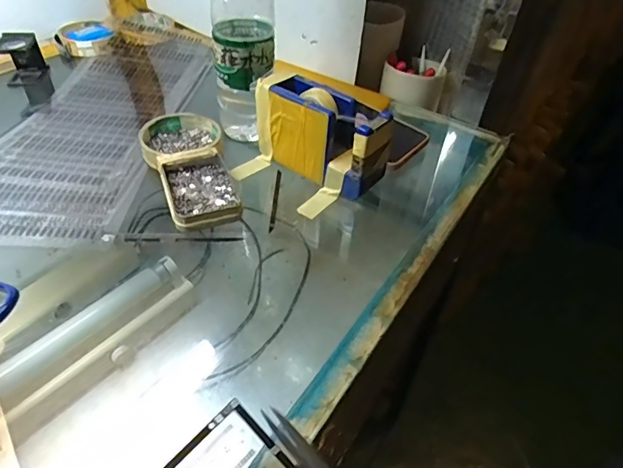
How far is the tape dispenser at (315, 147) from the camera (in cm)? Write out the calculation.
Edge pixels: (256, 117), (388, 161)
Real size ~ 13.4 cm
Size in the image = sqrt((388 - 256)**2 + (161 - 117)**2) = 139 px
Focal length ~ 450 px
Depth = focal length * real size / size in the image = 450 * 13.4 / 139 = 43.4 cm
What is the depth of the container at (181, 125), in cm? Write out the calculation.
Edge pixels: (140, 148), (220, 126)
Real size ~ 8.8 cm
Size in the image = sqrt((220 - 140)**2 + (148 - 126)**2) = 83 px
Depth = focal length * real size / size in the image = 450 * 8.8 / 83 = 47.7 cm
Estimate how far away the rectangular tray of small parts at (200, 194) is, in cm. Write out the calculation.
Edge pixels: (189, 154), (210, 226)
Real size ~ 7.2 cm
Size in the image = sqrt((210 - 189)**2 + (226 - 154)**2) = 75 px
Depth = focal length * real size / size in the image = 450 * 7.2 / 75 = 43.2 cm
